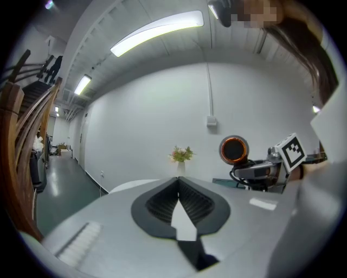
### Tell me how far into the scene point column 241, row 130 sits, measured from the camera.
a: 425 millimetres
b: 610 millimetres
b

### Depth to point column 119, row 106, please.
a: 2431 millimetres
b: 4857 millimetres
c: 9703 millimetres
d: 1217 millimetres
d

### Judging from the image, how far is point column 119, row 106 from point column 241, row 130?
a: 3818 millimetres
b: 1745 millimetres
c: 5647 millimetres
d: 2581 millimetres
b

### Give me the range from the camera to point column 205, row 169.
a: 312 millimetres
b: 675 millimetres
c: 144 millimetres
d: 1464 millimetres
b

